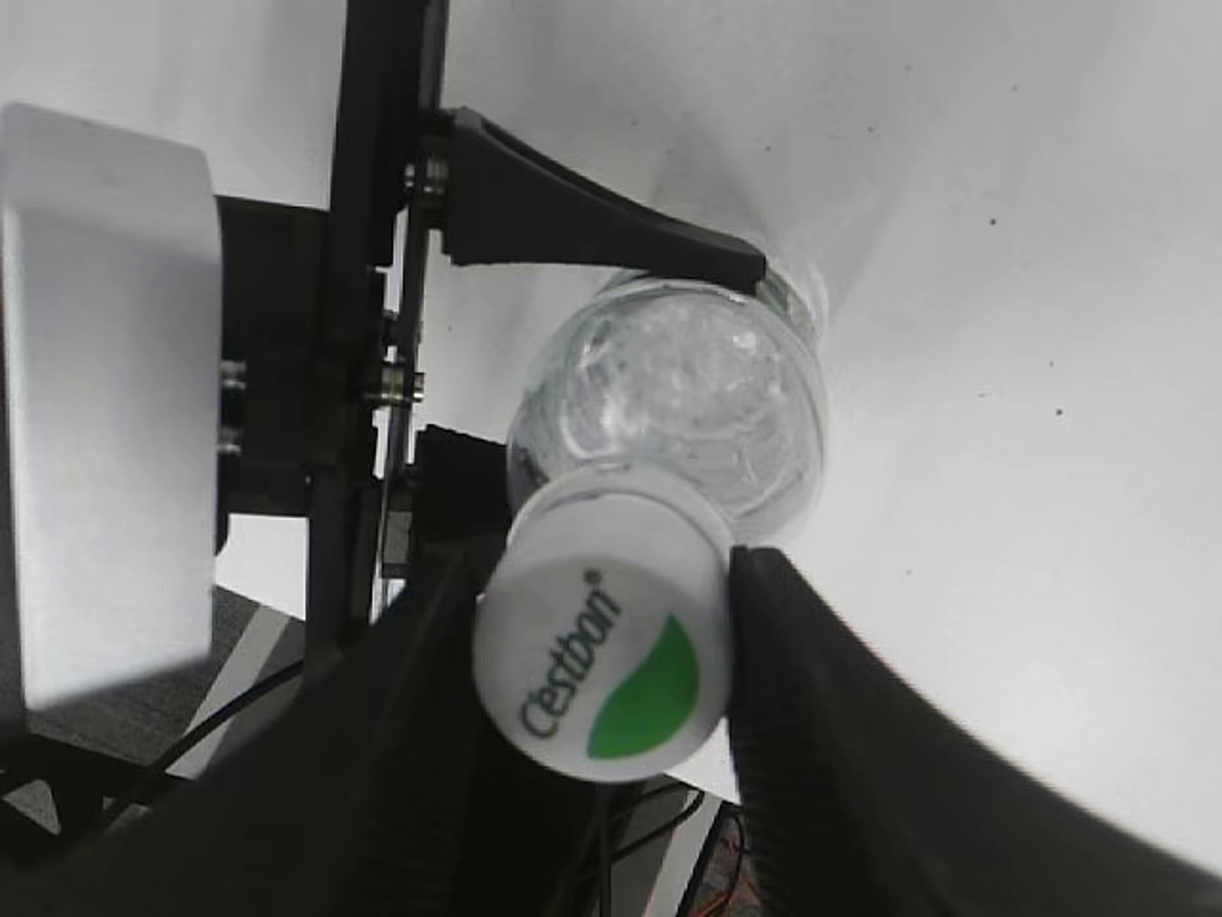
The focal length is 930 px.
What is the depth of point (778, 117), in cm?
25.0
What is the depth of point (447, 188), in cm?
17.5
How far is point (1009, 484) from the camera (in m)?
0.270
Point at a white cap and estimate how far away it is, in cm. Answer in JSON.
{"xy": [604, 654], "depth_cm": 10.6}
